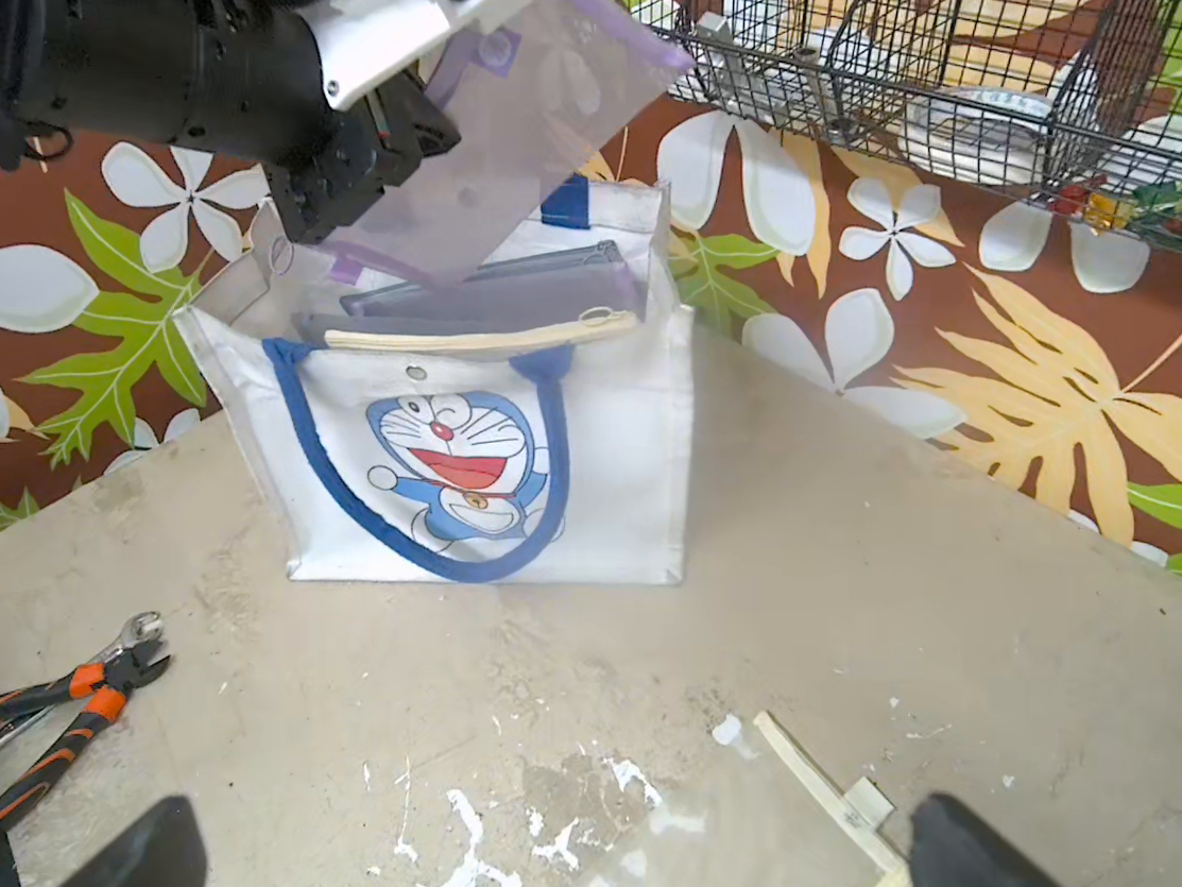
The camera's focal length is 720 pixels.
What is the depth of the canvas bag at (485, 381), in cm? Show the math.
Actual size: about 30.3 cm
Endpoints: (209, 379), (692, 384)
Apparent size = sqrt((692 - 209)^2 + (384 - 379)^2) = 483 px
Depth = focal length * actual size / apparent size = 720 * 30.3 / 483 = 45.2 cm
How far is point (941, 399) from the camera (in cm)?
63.0
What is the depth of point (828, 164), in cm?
60.7
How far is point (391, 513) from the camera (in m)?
0.542
